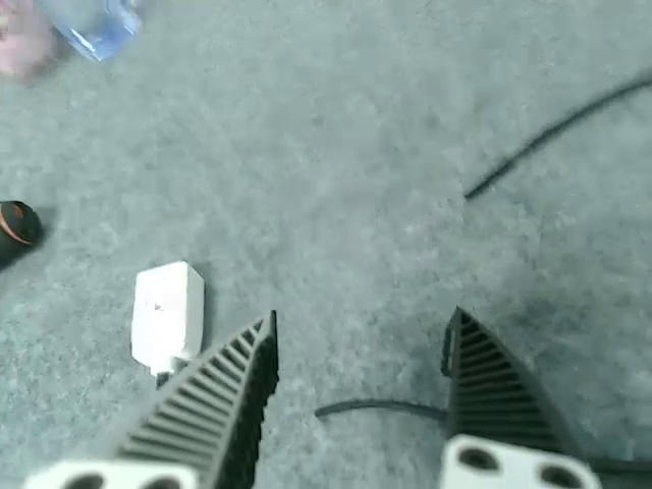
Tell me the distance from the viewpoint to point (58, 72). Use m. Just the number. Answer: 0.346
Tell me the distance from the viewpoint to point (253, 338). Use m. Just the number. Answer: 0.113
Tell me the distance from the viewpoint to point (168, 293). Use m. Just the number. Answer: 0.211
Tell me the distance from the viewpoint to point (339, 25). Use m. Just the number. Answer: 0.285
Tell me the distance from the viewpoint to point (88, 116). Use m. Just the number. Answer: 0.313
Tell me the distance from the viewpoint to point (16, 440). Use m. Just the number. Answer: 0.220
